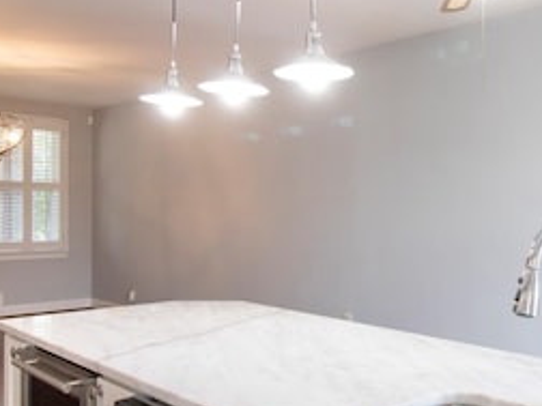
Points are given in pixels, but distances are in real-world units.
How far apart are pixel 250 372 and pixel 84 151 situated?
22.9 feet

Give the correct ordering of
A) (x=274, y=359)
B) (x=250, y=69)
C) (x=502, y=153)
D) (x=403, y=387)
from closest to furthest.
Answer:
(x=403, y=387) → (x=274, y=359) → (x=502, y=153) → (x=250, y=69)

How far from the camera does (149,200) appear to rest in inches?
291

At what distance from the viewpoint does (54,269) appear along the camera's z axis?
8183mm

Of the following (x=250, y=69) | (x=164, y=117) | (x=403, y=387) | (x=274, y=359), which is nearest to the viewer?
(x=403, y=387)

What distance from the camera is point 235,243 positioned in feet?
20.1

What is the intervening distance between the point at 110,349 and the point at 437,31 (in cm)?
306

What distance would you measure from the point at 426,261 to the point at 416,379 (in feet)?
8.74

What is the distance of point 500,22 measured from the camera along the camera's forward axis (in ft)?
12.4

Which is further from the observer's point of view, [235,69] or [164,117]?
[164,117]

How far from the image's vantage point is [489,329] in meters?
3.79

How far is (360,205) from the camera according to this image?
4.77 m

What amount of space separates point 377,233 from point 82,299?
4861 millimetres

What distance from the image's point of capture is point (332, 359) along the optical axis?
1853 millimetres

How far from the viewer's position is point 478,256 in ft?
12.6

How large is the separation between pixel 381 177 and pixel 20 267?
194 inches

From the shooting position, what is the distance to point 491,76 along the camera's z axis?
3811 mm

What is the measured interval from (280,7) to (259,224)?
2.41 meters

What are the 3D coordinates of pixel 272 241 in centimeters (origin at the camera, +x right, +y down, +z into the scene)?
(5, 34, 568)

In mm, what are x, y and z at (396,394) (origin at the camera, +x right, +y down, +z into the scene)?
(305, 460, 1507)

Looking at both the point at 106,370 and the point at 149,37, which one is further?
the point at 149,37

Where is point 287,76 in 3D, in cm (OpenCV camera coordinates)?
(6, -35, 183)

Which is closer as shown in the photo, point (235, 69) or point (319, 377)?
point (319, 377)
